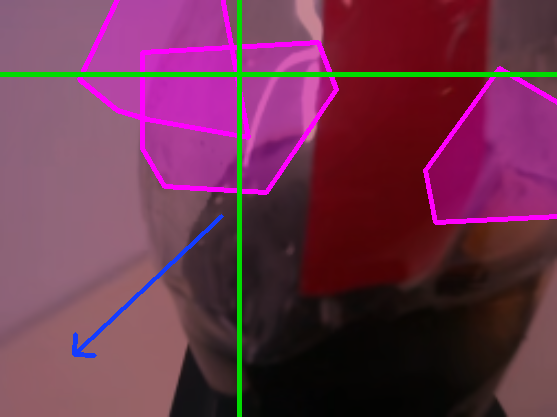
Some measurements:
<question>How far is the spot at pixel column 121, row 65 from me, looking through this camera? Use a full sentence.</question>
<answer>The z-distance from the camera to the spot at pixel column 121, row 65 is 16.7 inches.</answer>
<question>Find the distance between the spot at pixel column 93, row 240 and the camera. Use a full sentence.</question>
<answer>The spot at pixel column 93, row 240 lies at roughly 19.0 inches from the camera.</answer>
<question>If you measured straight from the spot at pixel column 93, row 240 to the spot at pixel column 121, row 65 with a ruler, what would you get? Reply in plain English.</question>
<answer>Straight-line distance, the spot at pixel column 93, row 240 to the spot at pixel column 121, row 65: 9.4 inches.</answer>
